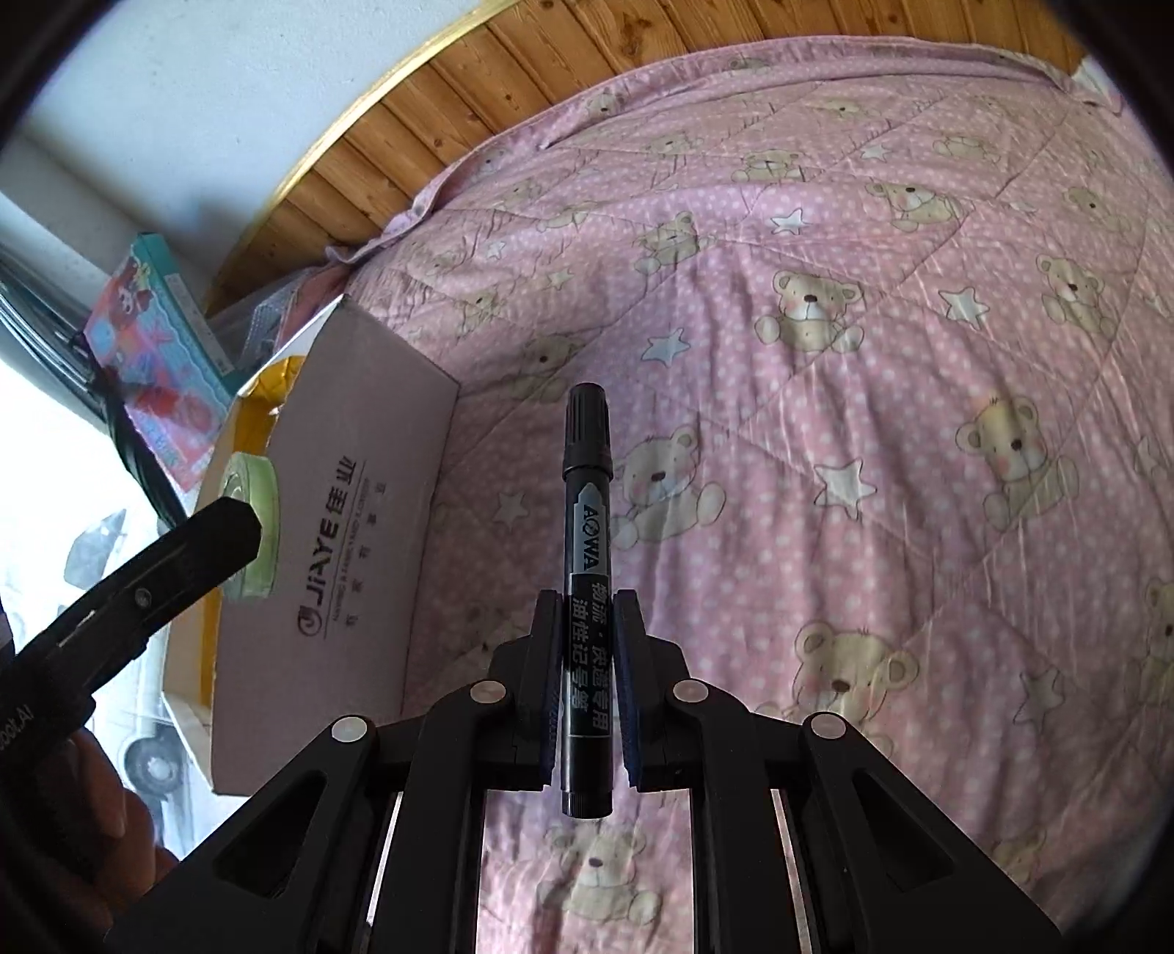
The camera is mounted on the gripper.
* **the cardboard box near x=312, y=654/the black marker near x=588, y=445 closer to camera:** black marker
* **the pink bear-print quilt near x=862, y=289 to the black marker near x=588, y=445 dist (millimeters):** 183
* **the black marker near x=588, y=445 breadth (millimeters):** 12
